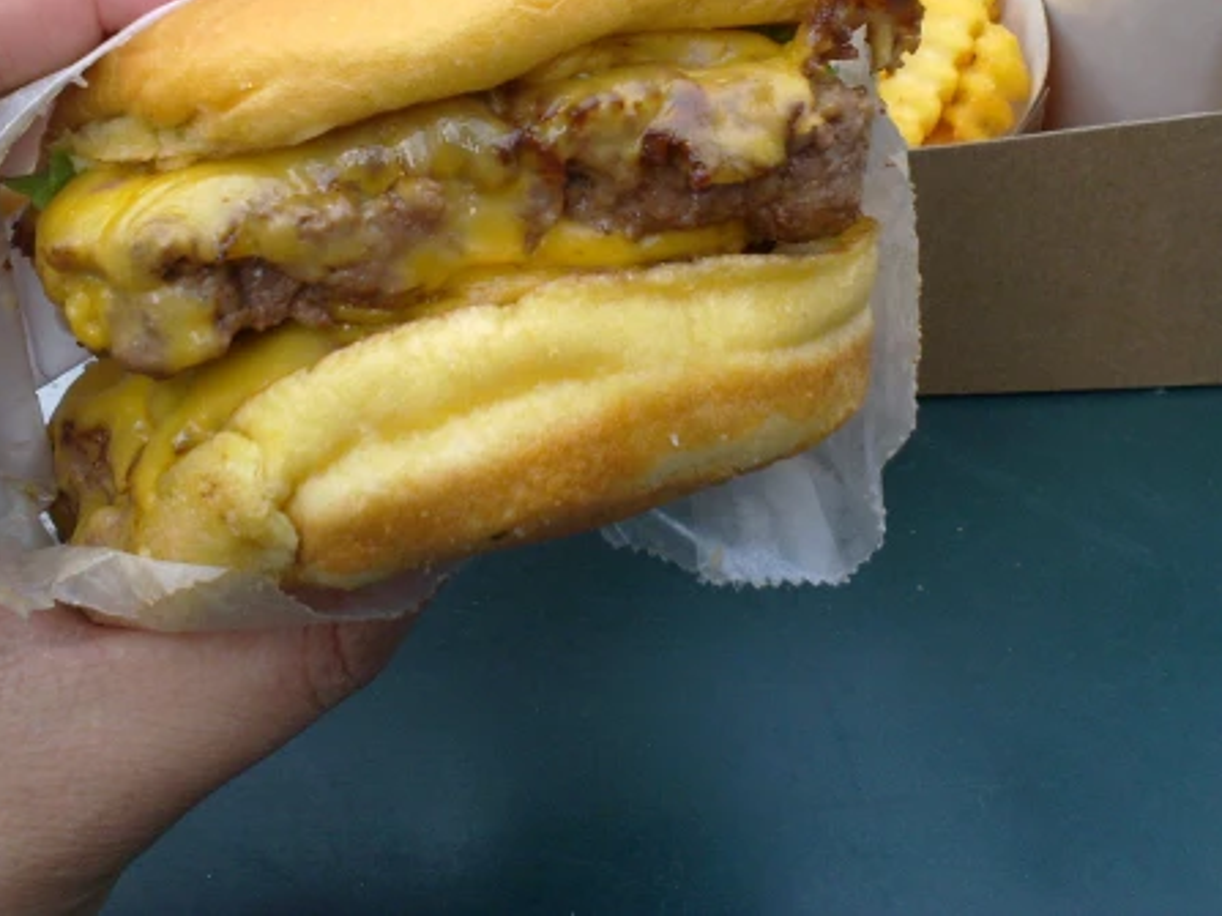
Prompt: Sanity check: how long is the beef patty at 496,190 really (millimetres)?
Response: Roughly 103 millimetres at its longest.

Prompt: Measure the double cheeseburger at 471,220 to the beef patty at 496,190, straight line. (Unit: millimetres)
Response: approx 4 millimetres

